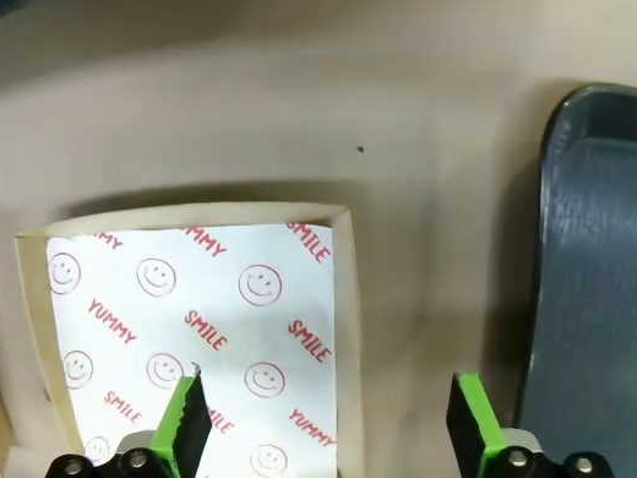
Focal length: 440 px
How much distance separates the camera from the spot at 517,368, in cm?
About 18.3 centimetres

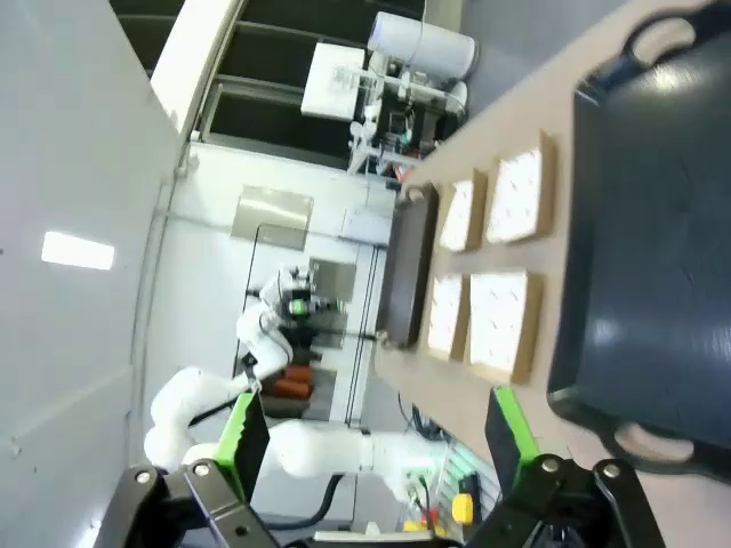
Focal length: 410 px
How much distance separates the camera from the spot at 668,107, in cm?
About 29.3 centimetres

